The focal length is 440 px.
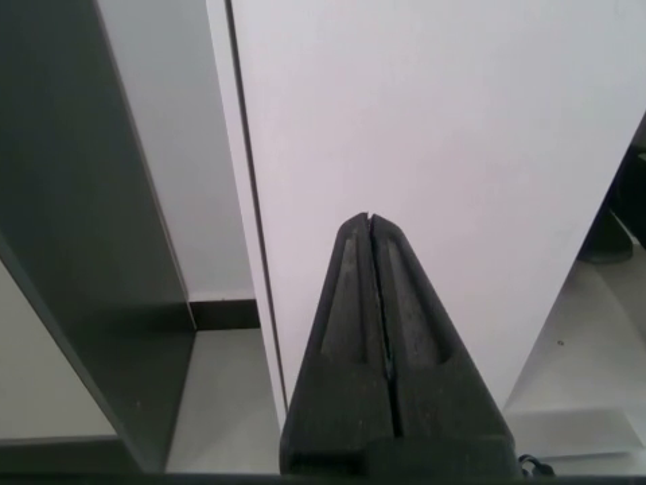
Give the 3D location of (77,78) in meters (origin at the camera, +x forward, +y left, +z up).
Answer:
(0.429, 0.235, 0.156)

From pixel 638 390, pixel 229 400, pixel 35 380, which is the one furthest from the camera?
pixel 229 400

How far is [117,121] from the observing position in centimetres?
51.2

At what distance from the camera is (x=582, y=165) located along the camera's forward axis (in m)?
0.298

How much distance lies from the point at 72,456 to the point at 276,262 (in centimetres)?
43.1

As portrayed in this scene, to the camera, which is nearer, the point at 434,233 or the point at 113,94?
the point at 434,233

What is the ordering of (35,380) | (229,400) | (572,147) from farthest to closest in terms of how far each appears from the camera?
(229,400) → (35,380) → (572,147)

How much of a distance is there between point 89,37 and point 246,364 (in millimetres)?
519

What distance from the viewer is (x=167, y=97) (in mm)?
536

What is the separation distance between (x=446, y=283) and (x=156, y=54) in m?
0.407

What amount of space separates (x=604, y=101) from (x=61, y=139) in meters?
0.427

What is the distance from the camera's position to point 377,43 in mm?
243

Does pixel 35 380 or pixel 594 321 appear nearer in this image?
pixel 35 380

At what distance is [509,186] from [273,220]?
0.546 feet

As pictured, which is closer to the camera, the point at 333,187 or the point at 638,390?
the point at 333,187

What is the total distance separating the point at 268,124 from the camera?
0.271 metres

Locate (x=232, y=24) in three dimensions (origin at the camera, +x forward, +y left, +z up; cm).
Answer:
(23.3, 4.8, 11.3)

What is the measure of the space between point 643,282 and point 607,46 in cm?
48.0

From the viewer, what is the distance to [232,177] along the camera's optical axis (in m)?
0.601

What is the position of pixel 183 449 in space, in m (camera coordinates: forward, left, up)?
(0.652, 0.205, -0.303)

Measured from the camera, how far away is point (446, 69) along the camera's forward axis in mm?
253

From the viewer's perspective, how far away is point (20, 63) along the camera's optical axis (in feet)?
1.151

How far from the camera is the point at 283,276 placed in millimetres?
352
